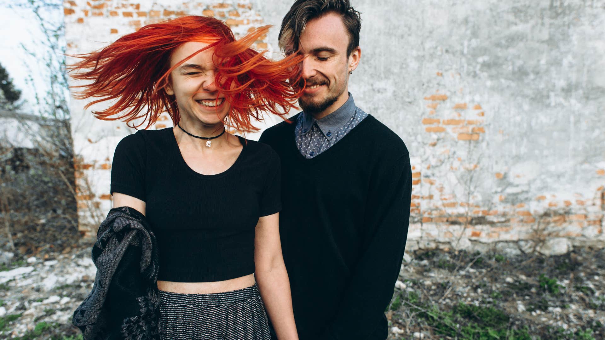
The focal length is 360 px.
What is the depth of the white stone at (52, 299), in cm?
350.4
